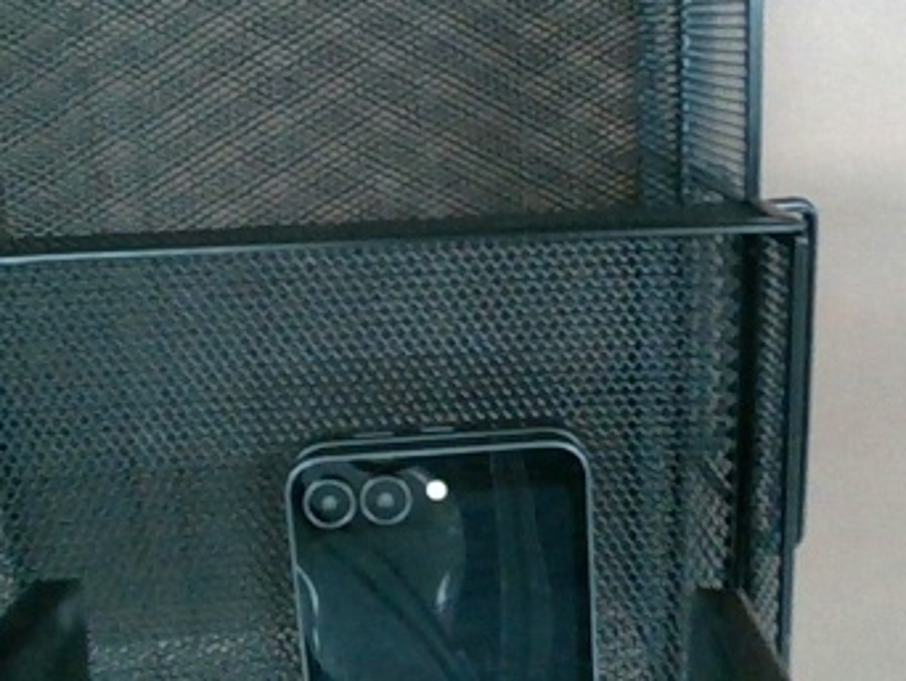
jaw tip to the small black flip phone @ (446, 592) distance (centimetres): 8.5
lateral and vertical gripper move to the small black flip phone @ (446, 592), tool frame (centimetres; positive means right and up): (0.7, -3.4)
